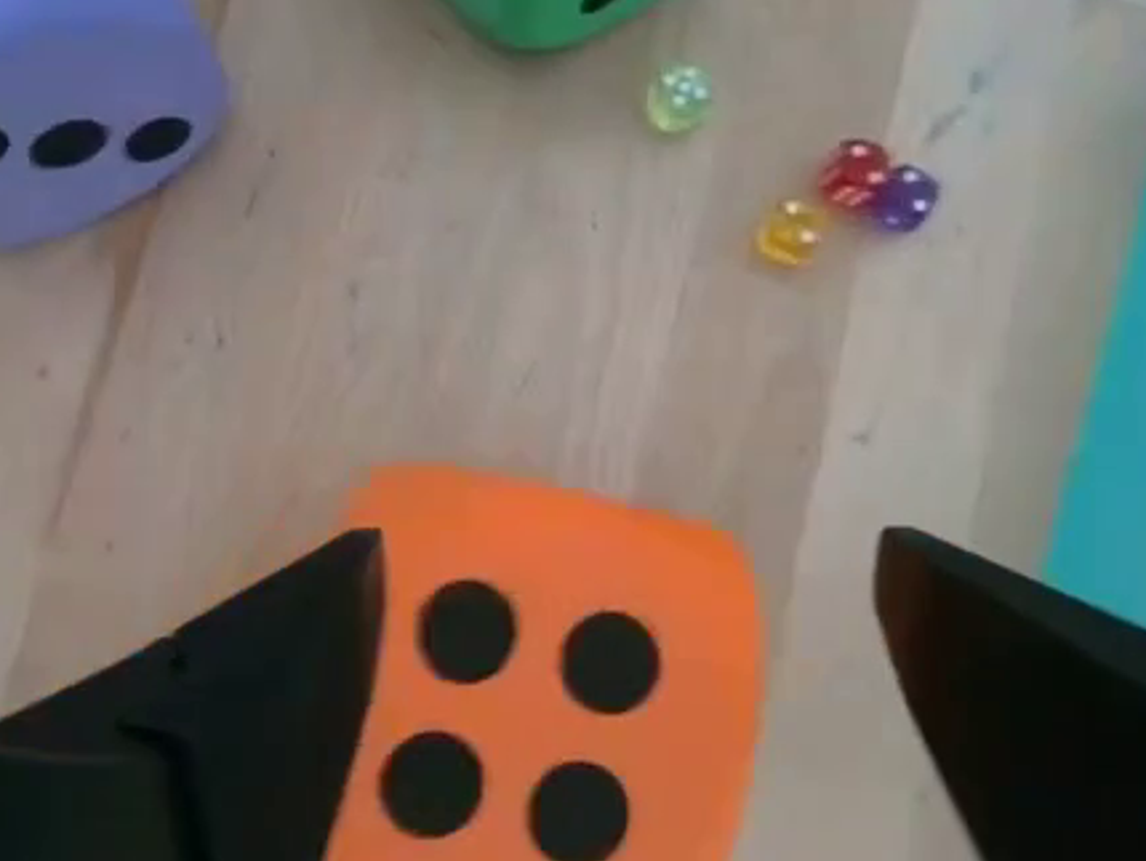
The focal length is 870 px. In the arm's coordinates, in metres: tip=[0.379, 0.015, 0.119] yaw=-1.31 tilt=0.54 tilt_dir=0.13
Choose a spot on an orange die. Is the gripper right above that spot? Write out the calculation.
Orange die: pixel (603, 694)
Going straight down, the gripper lands at: (583, 565)
Gap right in the image ~ 0.003 m
Gap up in the image ~ -0.023 m
Image right, in the arm's axes = (cos(yaw), sin(yaw)) = (cos(-1.31), sin(-1.31)) = (0.258, -0.966)
Image up, in the arm's axes = (-sin(yaw), cos(yaw)) = (0.966, 0.258)
Move = gap right * image right + gap up * image up = 0.003 * (0.258, -0.966) + (-0.023) * (0.966, 0.258) = (-0.021, -0.009) m
Target = tip + move = (0.379, 0.015) + (-0.021, -0.009) = (0.358, 0.006) m
Distance to move = sqrt((-0.021)**2 + (-0.009)**2) = 0.023 m
Lined up (within 0.02 m)? 0.023 >= 0.02, so no
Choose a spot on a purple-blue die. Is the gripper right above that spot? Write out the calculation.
Purple-blue die: pixel (904, 201)
Going straight down, the gripper lands at: (583, 565)
Gap right in the image ~ 0.096 m
Gap up in the image ~ 0.099 m
Image right, in the arm's axes = (cos(yaw), sin(yaw)) = (cos(-1.31), sin(-1.31)) = (0.258, -0.966)
Image up, in the arm's axes = (-sin(yaw), cos(yaw)) = (0.966, 0.258)
Move = gap right * image right + gap up * image up = 0.096 * (0.258, -0.966) + 0.099 * (0.966, 0.258) = (0.120, -0.067) m
Target = tip + move = (0.379, 0.015) + (0.120, -0.067) = (0.499, -0.052) m
Distance to move = sqrt(0.120**2 + (-0.067)**2) = 0.137 m
Lined up (within 0.02 m)? 0.137 >= 0.02, so no
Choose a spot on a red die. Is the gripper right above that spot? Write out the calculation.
Red die: pixel (856, 169)
Going straight down, the gripper lands at: (583, 565)
Gap right in the image ~ 0.082 m
Gap up in the image ~ 0.108 m
Image right, in the arm's axes = (cos(yaw), sin(yaw)) = (cos(-1.31), sin(-1.31)) = (0.258, -0.966)
Image up, in the arm's axes = (-sin(yaw), cos(yaw)) = (0.966, 0.258)
Move = gap right * image right + gap up * image up = 0.082 * (0.258, -0.966) + 0.108 * (0.966, 0.258) = (0.125, -0.051) m
Target = tip + move = (0.379, 0.015) + (0.125, -0.051) = (0.504, -0.036) m
Distance to move = sqrt(0.125**2 + (-0.051)**2) = 0.135 m
Lined up (within 0.02 m)? 0.135 >= 0.02, so no
